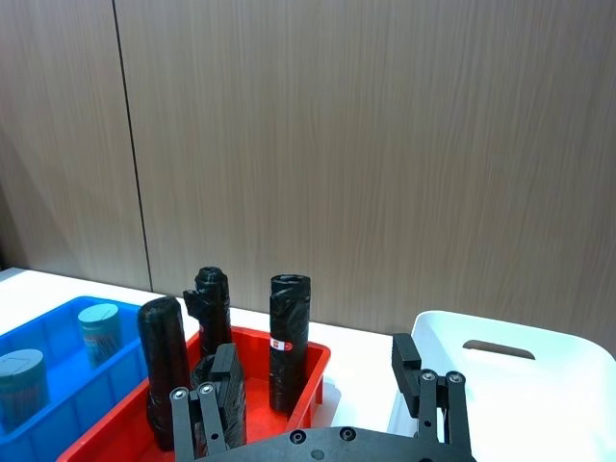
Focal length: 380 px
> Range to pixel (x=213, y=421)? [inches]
About 5.0 inches from the camera.
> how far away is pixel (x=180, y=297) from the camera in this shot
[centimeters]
Looks like 73.2 centimeters.
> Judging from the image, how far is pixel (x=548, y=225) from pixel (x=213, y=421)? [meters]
My estimate is 0.517 meters.
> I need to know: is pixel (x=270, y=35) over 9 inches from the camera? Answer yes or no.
yes
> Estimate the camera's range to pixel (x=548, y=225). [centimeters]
Maybe 49.8 centimeters.
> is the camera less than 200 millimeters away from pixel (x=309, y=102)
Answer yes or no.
no
